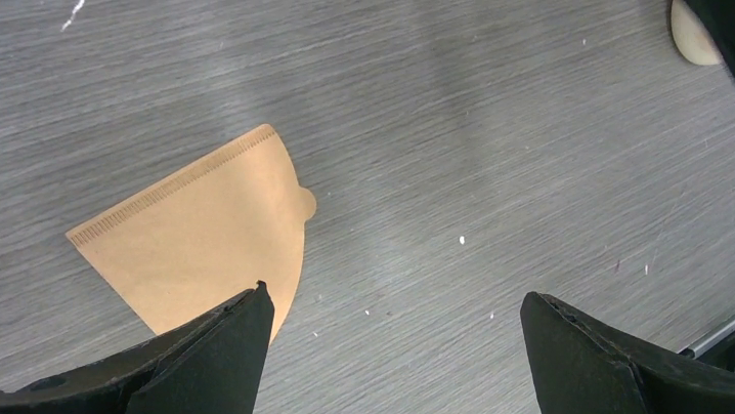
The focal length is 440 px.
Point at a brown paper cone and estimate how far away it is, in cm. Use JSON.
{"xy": [202, 236], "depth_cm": 23.8}
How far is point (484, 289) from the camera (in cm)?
31.6
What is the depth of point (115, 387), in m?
0.070
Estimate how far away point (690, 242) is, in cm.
39.9
